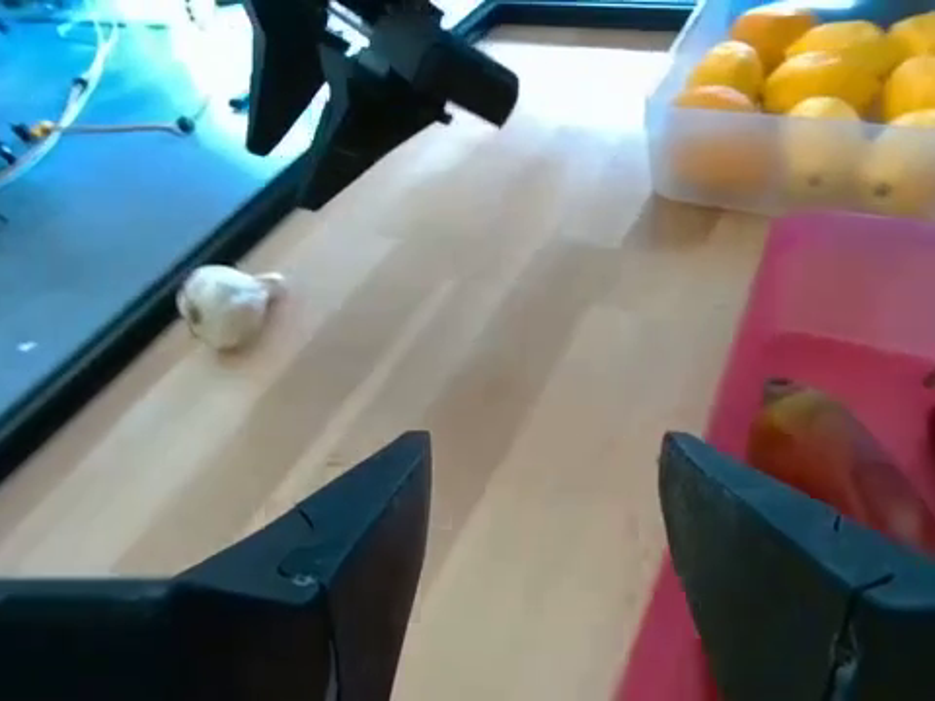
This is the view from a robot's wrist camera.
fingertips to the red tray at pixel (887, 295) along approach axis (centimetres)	18
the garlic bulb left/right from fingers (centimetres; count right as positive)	-16
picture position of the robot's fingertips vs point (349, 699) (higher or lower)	higher
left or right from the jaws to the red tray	right
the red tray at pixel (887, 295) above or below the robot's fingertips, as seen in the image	above
